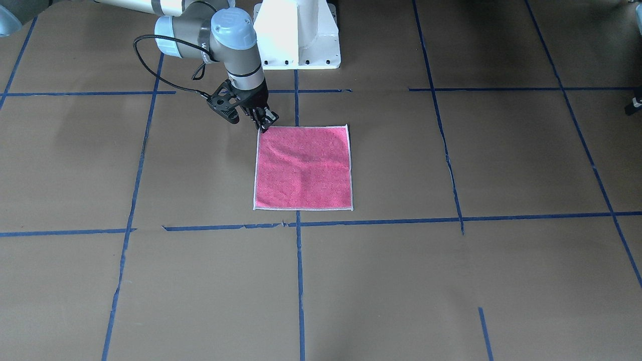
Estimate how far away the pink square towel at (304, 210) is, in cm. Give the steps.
Endpoints: (254, 210), (353, 210)
True size ≈ 24.3 cm
Size in pixels = 353 - 254 = 99 px
Focal length ≈ 350 px
Depth = focal length · true size / size in pixels = 350 · 24.3 / 99 = 85.9 cm
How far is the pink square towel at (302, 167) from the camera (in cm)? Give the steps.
Endpoints: (255, 167), (350, 167)
True size ≈ 24.6 cm
Size in pixels = 350 - 255 = 95 px
Depth = focal length · true size / size in pixels = 350 · 24.6 / 95 = 90.6 cm
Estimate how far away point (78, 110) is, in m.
0.939
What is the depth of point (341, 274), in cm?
78.9
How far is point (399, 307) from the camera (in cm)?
76.9
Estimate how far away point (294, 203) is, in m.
0.852
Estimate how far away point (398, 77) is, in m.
1.035
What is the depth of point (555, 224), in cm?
86.5
